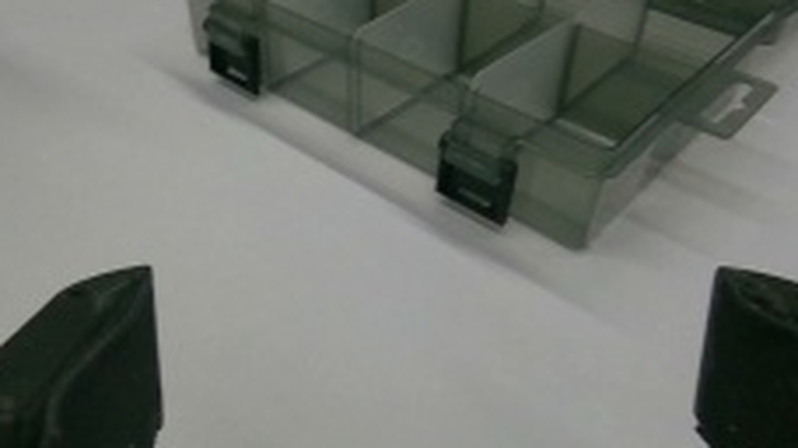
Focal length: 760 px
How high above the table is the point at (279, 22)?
Its height is 36 millimetres.
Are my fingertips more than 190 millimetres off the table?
no
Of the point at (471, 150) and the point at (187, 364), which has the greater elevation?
It's the point at (471, 150).
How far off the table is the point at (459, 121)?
It's 33 millimetres up.
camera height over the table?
The camera is at 168 millimetres.
